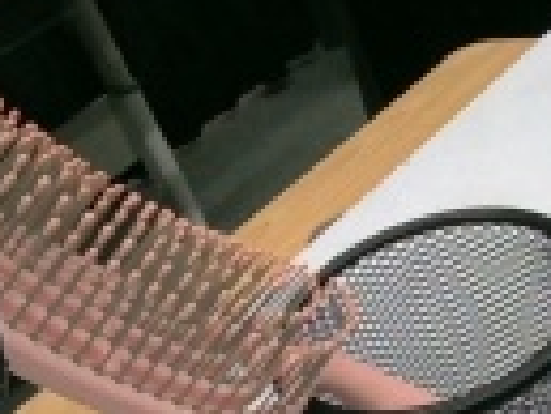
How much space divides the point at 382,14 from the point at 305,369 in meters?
1.450

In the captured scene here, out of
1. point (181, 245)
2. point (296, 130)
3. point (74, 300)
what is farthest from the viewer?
point (296, 130)

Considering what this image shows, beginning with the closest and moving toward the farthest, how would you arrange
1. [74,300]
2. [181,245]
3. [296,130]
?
[74,300] → [181,245] → [296,130]

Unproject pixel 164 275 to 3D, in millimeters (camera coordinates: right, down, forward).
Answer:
(-22, 14, 194)

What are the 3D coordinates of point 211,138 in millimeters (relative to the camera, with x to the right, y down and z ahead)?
(-168, -184, 2597)

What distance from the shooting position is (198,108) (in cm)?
254.4

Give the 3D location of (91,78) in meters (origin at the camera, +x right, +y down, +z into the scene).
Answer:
(-0.362, -0.254, 1.922)

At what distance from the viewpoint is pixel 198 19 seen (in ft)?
8.224

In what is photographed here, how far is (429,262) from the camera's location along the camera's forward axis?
27.9 centimetres

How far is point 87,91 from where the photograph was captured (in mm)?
1921

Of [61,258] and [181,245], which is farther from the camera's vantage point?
[181,245]

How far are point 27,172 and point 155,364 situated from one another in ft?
0.144

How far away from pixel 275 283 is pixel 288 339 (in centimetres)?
1.4

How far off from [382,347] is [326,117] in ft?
6.997

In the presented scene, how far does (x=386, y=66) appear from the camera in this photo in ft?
5.269

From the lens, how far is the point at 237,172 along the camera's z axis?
2308 mm

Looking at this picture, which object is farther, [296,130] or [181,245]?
[296,130]

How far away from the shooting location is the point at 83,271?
181 millimetres

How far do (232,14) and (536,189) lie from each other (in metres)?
2.186

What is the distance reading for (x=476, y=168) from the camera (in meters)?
0.506

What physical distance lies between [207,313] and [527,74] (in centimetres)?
43.9

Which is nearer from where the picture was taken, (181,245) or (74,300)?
(74,300)

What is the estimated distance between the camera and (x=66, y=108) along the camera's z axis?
189.3 centimetres
